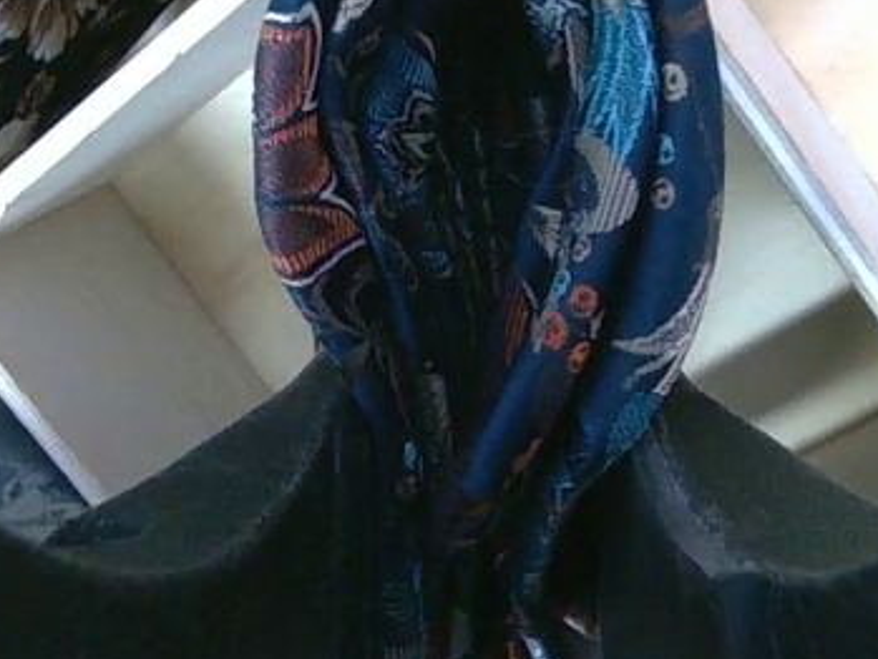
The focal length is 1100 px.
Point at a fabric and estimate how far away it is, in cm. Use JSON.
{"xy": [486, 76], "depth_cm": 10.4}
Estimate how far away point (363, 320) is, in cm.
10.1
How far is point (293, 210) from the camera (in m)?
0.096
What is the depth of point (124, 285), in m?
0.183
